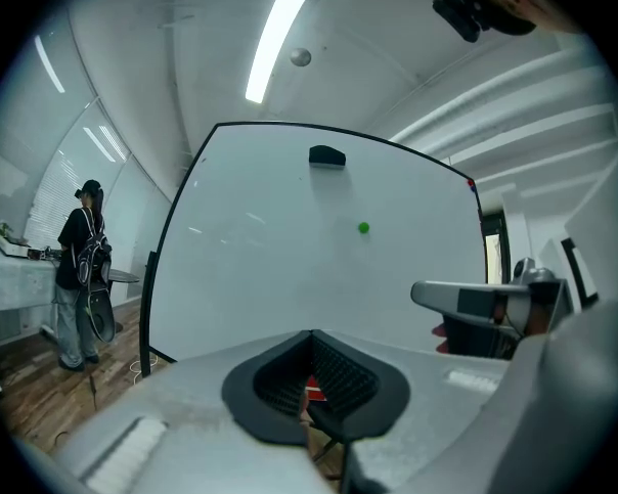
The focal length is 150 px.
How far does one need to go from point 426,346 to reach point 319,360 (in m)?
0.494

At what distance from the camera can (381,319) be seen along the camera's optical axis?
0.371m

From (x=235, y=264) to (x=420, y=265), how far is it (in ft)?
1.742

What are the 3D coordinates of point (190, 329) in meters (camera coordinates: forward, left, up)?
(0.340, 0.335, -0.235)

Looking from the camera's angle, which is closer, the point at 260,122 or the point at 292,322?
the point at 292,322

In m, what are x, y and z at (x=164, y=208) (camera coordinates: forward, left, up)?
(2.658, 3.257, 0.896)

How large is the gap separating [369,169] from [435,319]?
52.9 cm

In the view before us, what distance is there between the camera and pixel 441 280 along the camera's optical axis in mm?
400

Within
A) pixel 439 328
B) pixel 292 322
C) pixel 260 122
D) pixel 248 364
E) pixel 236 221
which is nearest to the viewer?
pixel 248 364

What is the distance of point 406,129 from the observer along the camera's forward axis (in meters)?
0.632

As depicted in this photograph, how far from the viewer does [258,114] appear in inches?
66.08

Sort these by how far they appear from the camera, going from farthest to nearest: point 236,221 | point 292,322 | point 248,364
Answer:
point 236,221, point 292,322, point 248,364

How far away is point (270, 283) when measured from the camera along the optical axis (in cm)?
38.1

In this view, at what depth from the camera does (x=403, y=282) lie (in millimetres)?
395

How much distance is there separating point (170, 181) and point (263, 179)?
11.971ft

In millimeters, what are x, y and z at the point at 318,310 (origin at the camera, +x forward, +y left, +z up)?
(372, -25, -160)

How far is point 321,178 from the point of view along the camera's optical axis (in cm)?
45.2

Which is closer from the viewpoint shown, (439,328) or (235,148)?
(439,328)

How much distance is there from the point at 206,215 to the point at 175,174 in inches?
142.06

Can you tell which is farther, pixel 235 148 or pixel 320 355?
pixel 235 148

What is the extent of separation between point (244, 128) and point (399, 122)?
154.4 cm

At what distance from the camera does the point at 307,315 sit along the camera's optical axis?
1.206ft

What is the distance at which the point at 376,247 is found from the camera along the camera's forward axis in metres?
0.413
